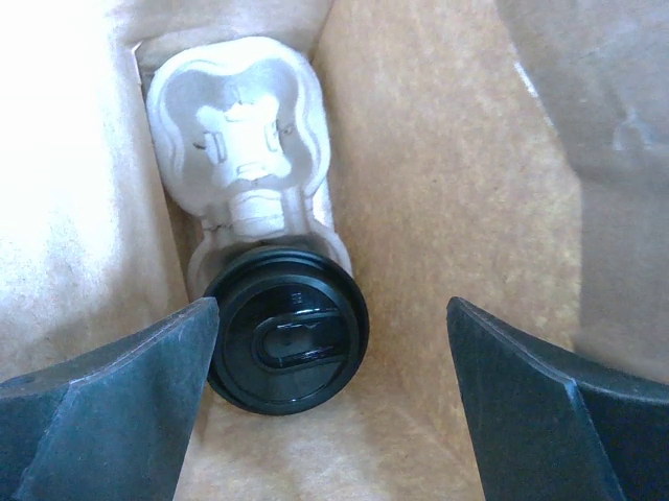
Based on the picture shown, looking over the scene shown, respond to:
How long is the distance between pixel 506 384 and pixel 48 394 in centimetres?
9.3

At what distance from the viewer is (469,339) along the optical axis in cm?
12.5

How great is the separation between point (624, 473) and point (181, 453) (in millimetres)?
106

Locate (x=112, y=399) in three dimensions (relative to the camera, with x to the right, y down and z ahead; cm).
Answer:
(-4.4, 2.9, 8.1)

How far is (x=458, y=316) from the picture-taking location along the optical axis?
0.446ft

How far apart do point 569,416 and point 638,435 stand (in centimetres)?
1.7

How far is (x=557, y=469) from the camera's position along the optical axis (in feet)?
0.248

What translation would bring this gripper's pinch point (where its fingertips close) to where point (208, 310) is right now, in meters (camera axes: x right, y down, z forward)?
(-0.042, 0.000, -0.009)

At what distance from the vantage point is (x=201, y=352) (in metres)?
0.133

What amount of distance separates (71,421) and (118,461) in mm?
20

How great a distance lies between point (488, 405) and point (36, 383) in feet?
0.337

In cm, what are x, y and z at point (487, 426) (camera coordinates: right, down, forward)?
(4.1, 4.6, 11.0)

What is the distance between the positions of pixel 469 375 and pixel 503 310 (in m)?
0.030

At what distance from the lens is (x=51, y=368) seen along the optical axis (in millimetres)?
85

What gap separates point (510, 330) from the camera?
0.110 metres

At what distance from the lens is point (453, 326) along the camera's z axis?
14.3 cm

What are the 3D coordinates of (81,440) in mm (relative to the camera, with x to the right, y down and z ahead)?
(-44, 32, 71)

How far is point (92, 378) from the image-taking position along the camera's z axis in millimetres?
77

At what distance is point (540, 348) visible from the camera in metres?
0.097
